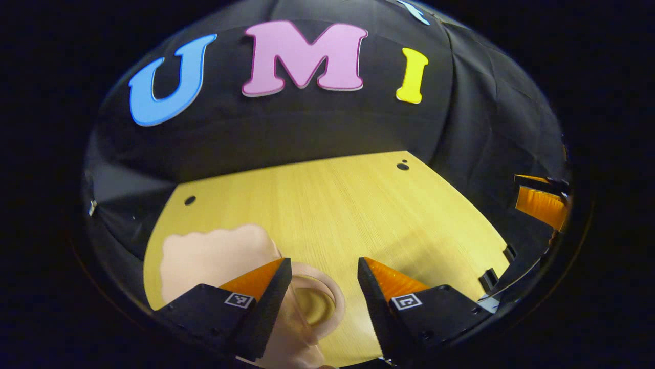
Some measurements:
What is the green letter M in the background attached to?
The M is pink, on black fabric
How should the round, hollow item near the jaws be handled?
Grip it gently by its rim and keep it level.
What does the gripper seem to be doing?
Reaching for something on the table
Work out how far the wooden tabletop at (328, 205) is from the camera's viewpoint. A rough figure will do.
The depth is 37 cm.
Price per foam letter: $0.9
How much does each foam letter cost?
$0.9
